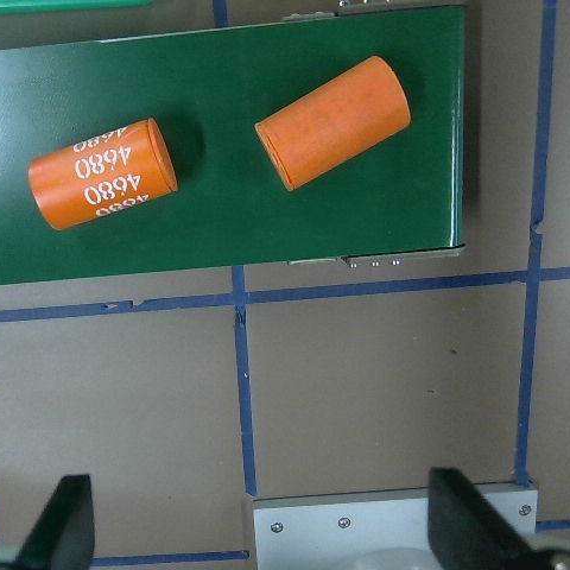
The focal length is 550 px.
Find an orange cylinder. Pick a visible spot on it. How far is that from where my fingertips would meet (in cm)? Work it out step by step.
Where the fingertips would meet: pixel (256, 484), depth: about 16.0 cm
Orange cylinder: pixel (360, 107), depth: about 32.2 cm
Ahead = object depth - fingertip depth = 32.2 - 16.0 = 16.2 cm
Right of the fingertips: about 7.2 cm
Down from the fingertips: about -16.1 cm
Total distance = sqrt(ahead^2 + right^2 + down^2) = sqrt(16.2^2 + 7.2^2 + (-16.1)^2) = 23.9 cm
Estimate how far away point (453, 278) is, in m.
0.447
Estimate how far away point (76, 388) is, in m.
0.476
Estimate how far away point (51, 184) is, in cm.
33.5
